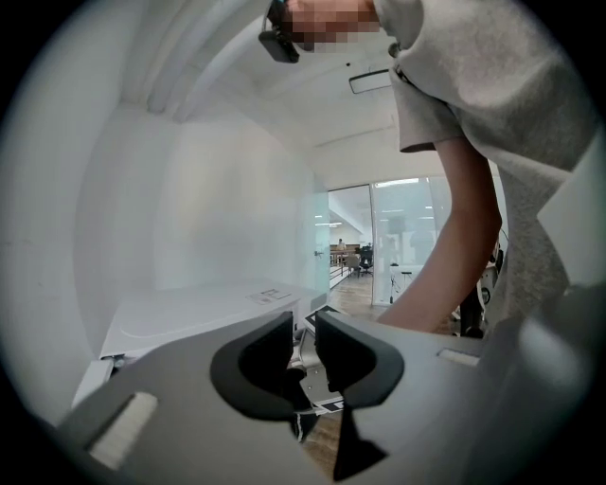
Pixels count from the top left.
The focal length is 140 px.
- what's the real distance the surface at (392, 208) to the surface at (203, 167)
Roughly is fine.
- 2.70 m
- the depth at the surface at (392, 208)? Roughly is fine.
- 2.27 m
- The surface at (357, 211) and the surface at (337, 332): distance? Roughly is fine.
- 3.03 m
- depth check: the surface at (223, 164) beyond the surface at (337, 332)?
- yep
